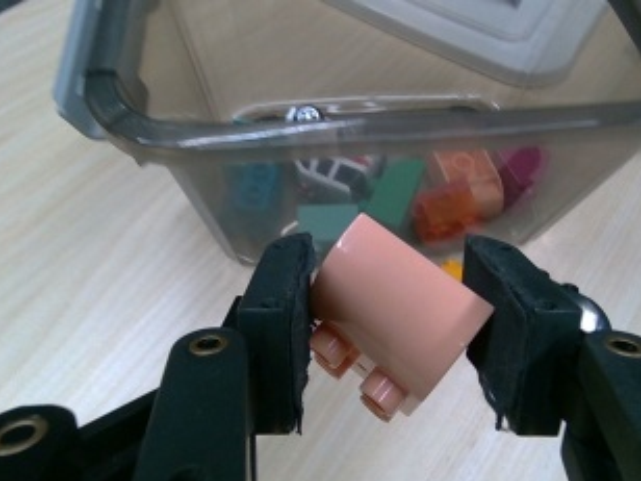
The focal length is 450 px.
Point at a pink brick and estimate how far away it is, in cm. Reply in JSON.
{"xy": [396, 307], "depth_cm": 9.0}
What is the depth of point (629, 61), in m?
0.234
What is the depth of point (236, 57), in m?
0.341
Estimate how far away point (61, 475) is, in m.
0.055
